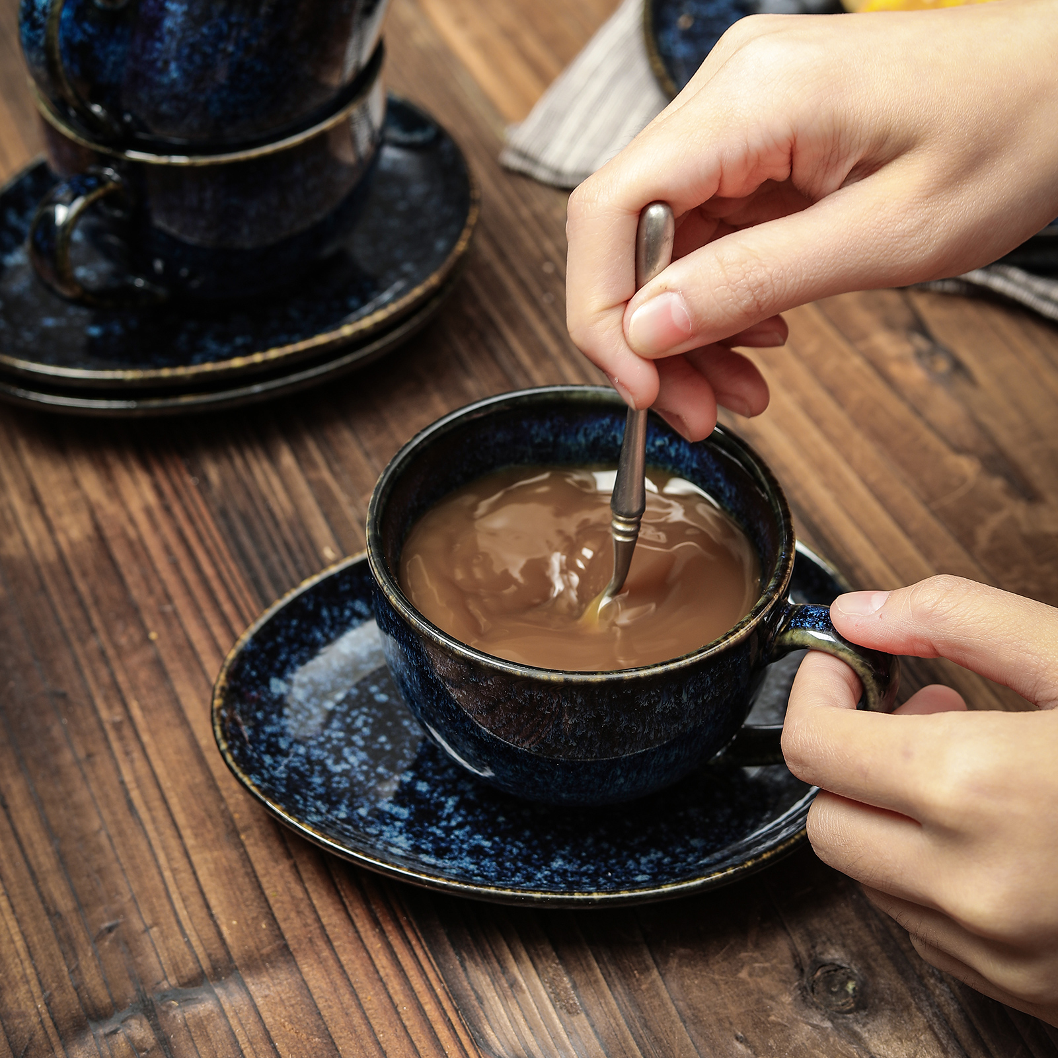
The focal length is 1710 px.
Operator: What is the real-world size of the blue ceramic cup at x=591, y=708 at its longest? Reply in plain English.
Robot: The length of the blue ceramic cup at x=591, y=708 is about 122 millimeters.
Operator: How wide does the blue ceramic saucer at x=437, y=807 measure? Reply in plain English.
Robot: The span of the blue ceramic saucer at x=437, y=807 from edge to edge is 141 millimeters.
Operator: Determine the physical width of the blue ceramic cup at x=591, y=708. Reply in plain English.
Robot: The real width of the blue ceramic cup at x=591, y=708 is roughly 87 millimeters.
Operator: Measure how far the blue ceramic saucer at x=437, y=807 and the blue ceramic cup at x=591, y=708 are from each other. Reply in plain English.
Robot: The blue ceramic cup at x=591, y=708 lies at a distance from the blue ceramic saucer at x=437, y=807 of about 63 millimeters.
